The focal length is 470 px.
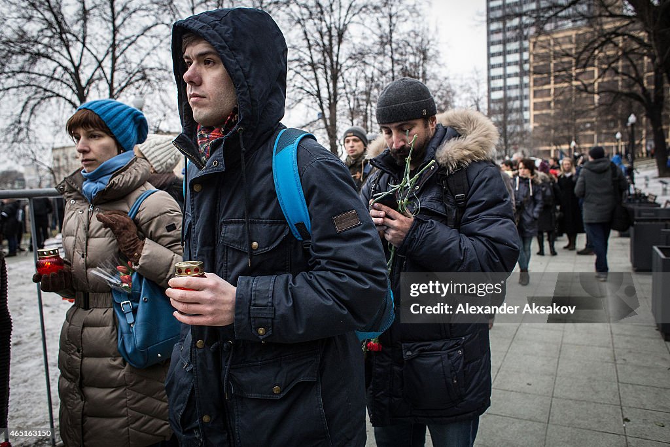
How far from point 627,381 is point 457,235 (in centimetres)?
301

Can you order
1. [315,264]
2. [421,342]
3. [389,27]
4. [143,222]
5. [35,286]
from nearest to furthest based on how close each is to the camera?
[315,264] → [421,342] → [143,222] → [35,286] → [389,27]

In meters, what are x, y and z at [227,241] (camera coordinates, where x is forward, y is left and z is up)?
(1.45, 0.33, -0.05)

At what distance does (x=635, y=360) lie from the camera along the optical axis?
4.43 metres

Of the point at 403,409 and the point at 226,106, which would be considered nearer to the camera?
the point at 226,106

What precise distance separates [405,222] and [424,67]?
50.3 feet

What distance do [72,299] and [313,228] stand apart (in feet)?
6.27

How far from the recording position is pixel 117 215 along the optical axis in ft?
8.02

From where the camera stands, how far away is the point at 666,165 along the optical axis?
27859 millimetres

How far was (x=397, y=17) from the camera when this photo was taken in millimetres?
14281

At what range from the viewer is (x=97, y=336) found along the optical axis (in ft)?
7.87

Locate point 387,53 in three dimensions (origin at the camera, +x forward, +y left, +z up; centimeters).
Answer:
(1449, -163, 527)

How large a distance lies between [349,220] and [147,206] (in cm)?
161

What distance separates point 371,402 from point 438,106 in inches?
661

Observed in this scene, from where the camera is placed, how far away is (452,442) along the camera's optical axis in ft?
7.10

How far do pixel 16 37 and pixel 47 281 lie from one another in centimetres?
1587

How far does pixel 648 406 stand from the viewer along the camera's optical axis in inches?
139

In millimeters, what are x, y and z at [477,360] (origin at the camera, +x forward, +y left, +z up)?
(2184, -668, -639)

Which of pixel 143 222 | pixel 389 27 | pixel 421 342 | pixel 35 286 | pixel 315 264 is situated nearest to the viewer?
pixel 315 264

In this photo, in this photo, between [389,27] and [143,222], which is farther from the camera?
[389,27]

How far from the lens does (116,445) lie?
7.75 ft

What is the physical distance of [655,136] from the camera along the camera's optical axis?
2872 centimetres

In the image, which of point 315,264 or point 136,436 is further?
point 136,436
